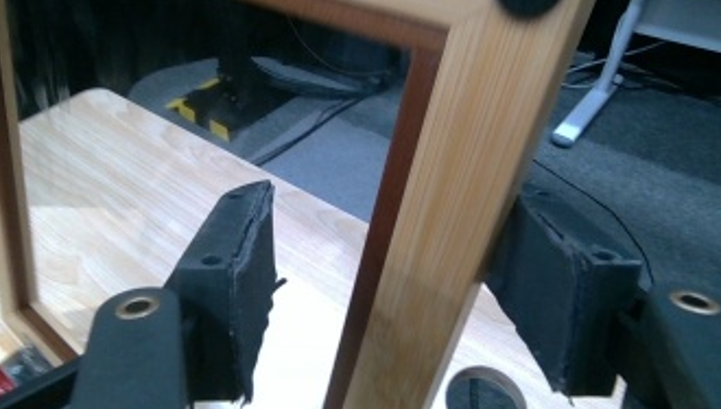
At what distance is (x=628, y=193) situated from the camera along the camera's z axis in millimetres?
1379

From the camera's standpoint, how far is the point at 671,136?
157.2 cm

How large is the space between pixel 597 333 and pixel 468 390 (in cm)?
26.6

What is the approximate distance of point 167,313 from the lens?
65mm

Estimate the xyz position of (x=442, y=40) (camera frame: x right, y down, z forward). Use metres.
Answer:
(0.012, -0.025, 0.071)

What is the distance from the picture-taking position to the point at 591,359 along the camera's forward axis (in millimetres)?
75

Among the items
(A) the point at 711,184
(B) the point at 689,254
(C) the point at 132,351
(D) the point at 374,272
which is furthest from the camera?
(A) the point at 711,184

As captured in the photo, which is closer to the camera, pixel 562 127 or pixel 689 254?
pixel 689 254

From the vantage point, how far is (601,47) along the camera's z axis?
6.105 feet

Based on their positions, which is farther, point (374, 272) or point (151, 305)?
point (374, 272)

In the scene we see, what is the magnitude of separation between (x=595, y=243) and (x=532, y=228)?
0.010 m

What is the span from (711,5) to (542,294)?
1.807m

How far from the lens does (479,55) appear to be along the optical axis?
0.070 metres

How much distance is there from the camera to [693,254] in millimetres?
1225

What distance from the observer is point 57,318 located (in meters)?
0.237

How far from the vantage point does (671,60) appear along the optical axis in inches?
68.23

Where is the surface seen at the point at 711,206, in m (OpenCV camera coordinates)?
(0.967, 0.004, 1.343)

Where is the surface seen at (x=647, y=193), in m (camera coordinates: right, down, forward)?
(0.817, -0.033, 1.379)

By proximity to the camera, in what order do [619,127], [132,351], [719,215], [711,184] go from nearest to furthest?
[132,351] < [719,215] < [711,184] < [619,127]

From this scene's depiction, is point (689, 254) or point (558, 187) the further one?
point (558, 187)

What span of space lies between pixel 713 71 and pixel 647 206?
29.44 inches

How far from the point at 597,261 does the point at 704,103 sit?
6.710 feet
